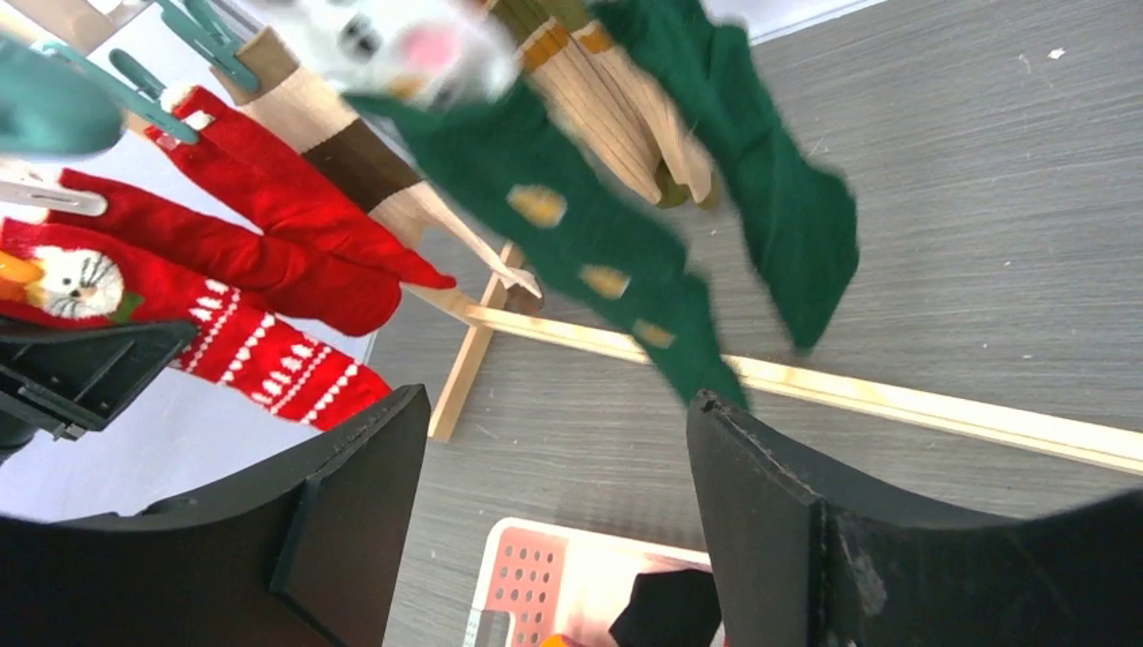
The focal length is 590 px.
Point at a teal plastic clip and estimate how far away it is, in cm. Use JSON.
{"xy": [212, 37], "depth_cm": 33.7}
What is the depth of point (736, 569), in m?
0.11
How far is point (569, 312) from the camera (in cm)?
53.9
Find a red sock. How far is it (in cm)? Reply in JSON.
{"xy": [244, 165], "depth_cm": 37.6}
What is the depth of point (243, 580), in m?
0.07
